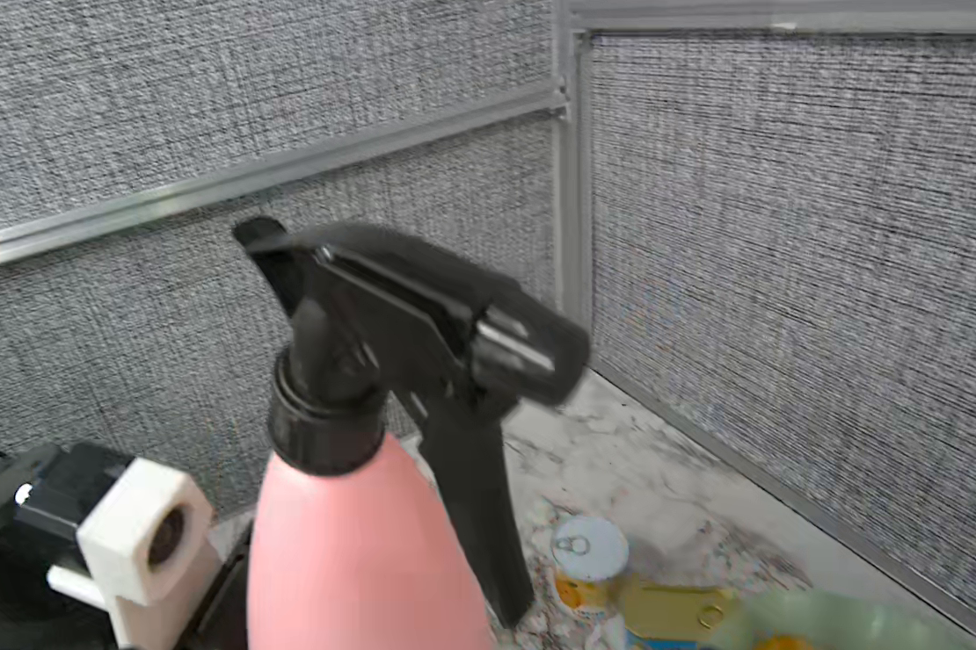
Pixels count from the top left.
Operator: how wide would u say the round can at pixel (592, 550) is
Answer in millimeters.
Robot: about 64 millimeters
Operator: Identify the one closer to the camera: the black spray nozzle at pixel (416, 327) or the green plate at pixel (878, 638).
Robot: the black spray nozzle
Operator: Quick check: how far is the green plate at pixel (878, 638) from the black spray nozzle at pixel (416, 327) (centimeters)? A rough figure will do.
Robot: about 57 centimeters
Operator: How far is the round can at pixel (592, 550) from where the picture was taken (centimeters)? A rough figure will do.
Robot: about 58 centimeters
